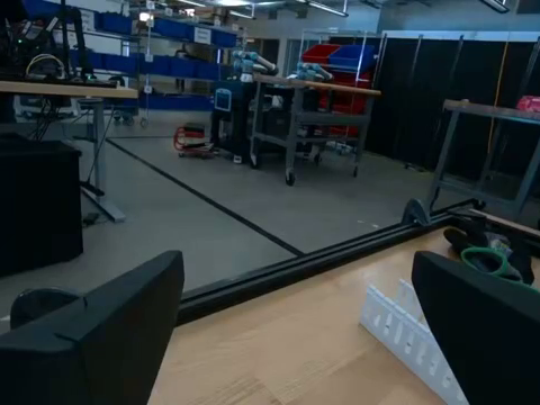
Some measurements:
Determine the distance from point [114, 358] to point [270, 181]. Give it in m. ~3.37 m.
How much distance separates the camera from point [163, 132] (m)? ~4.74 m.
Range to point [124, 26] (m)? ~4.57 m.
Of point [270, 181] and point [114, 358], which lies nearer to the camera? Point [114, 358].
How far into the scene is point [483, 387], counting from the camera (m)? ~0.08 m.
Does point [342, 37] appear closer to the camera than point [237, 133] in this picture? No.
